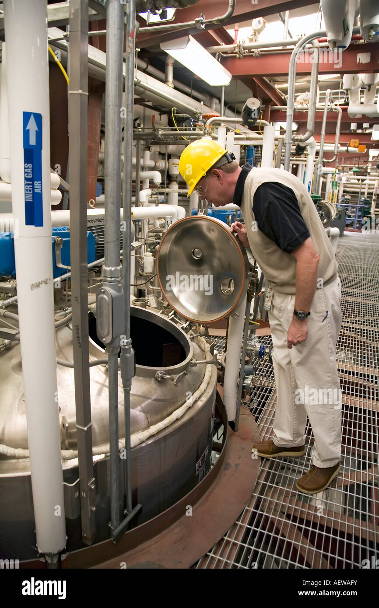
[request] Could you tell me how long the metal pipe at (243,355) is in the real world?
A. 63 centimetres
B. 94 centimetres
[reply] B
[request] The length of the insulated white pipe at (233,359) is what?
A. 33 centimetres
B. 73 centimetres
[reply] B
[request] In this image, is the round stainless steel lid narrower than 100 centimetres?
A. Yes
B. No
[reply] A
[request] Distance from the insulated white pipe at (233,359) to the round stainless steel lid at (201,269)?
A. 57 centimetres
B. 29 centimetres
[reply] A
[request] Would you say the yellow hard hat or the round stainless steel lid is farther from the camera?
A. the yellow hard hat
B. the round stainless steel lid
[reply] B
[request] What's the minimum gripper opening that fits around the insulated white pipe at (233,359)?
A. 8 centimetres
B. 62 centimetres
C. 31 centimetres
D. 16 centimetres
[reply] A
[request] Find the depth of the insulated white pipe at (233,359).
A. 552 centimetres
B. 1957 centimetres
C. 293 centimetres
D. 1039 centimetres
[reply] C
